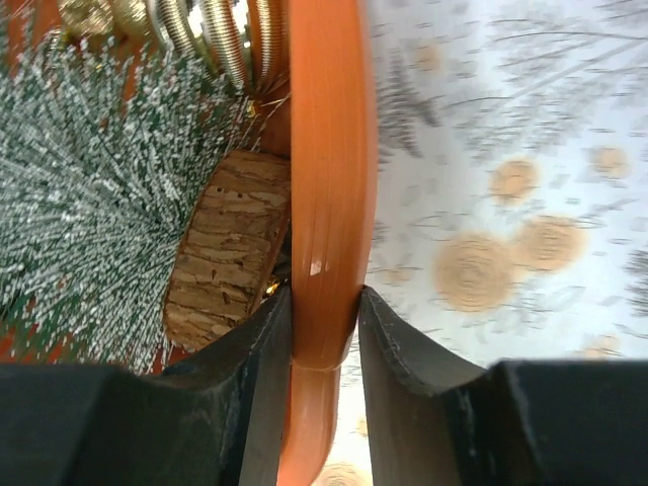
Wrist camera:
From this vantage point, how far off is the spot at (467,26)? ~206 mm
From this vantage point, how far off is the spot at (405,377)? ~69 mm
From this vantage point, how far off is the spot at (125,154)? ~250 mm
From this vantage point, how far off is the spot at (380,103)? ~223 mm
From this vantage point, how far off is the spot at (592,329)? ~212 mm
